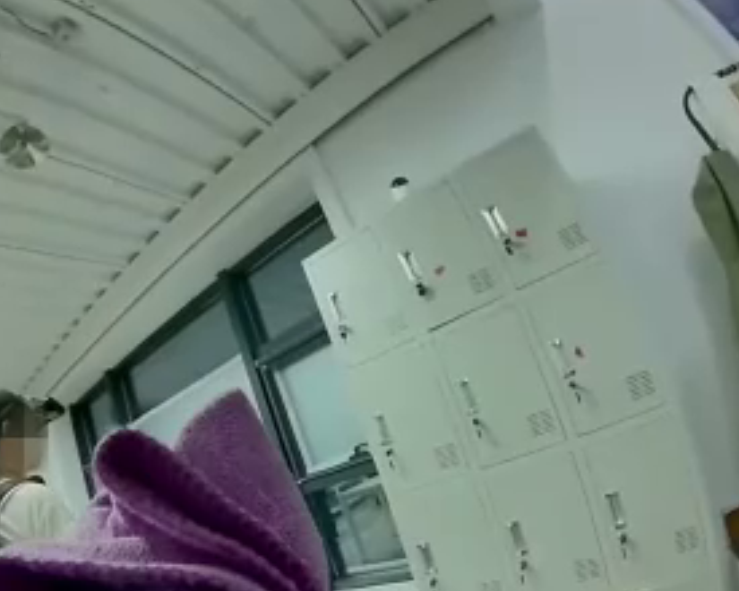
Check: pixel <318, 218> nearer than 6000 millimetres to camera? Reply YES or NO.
YES
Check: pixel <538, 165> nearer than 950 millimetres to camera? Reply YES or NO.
NO
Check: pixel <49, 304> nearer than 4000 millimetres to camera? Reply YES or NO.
YES
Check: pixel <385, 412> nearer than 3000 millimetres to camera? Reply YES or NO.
YES
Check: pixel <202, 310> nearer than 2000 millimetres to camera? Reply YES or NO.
NO
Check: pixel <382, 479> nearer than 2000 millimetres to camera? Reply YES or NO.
YES
